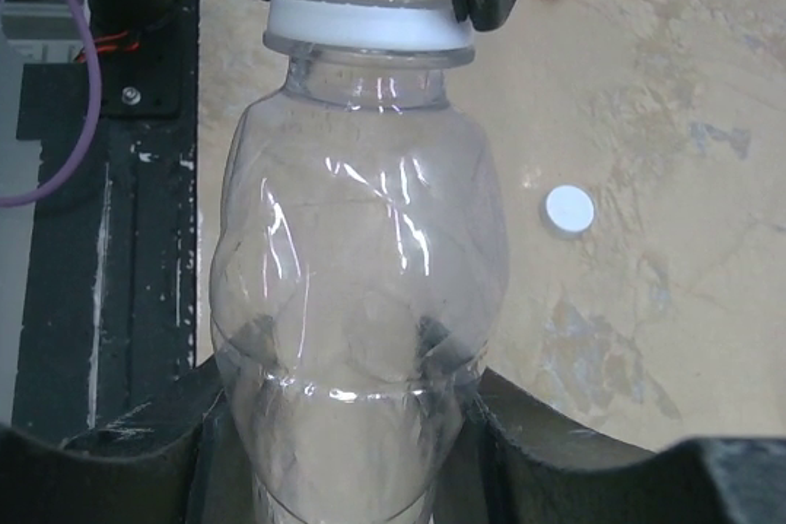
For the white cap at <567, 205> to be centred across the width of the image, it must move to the left.
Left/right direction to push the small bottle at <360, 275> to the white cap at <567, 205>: right.
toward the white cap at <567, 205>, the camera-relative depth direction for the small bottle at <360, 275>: farther
